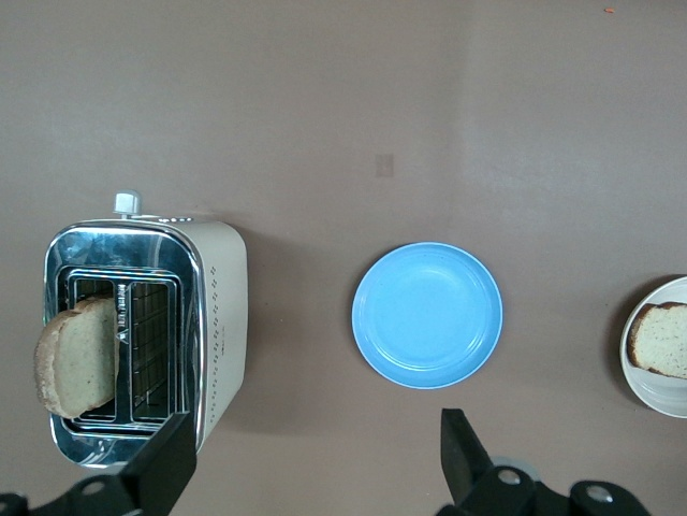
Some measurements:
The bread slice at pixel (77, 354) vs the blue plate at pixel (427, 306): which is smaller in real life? The bread slice.
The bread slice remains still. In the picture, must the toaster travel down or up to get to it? Down.
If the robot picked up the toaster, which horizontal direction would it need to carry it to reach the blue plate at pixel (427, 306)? Right.
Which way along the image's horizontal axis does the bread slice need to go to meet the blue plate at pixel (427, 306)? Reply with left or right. Right.
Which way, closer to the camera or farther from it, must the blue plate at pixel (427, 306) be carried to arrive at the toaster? Closer.
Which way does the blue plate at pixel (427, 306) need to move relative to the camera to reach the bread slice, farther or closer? Closer.
